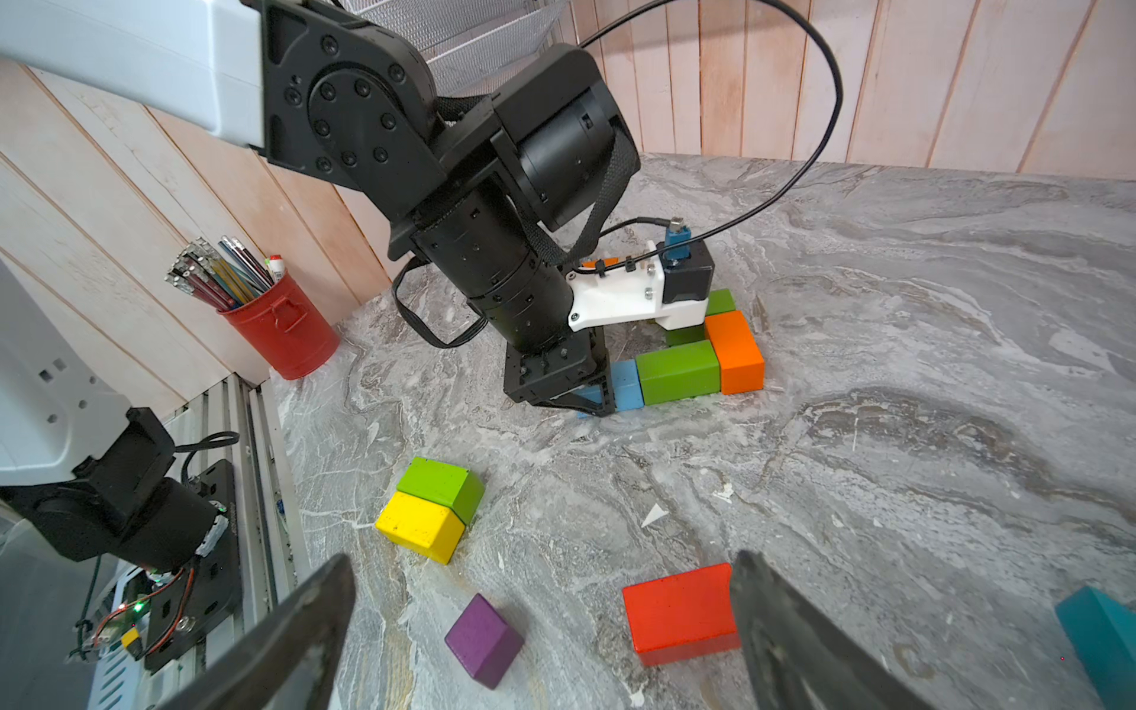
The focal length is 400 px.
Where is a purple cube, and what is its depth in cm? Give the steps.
Position in the image: (483, 639)
Endpoints: (458, 618), (507, 667)
Apparent size = √((507 − 458)² + (667 − 618)²) = 69 px
Actual size ≈ 3.8 cm
Depth = focal length × actual size ÷ apparent size = 400 × 3.8 ÷ 69 = 22.0 cm
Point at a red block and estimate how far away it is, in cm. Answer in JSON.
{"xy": [680, 615], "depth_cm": 20.1}
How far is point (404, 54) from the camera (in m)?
0.171
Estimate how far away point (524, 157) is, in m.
0.201
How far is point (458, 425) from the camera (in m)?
0.386
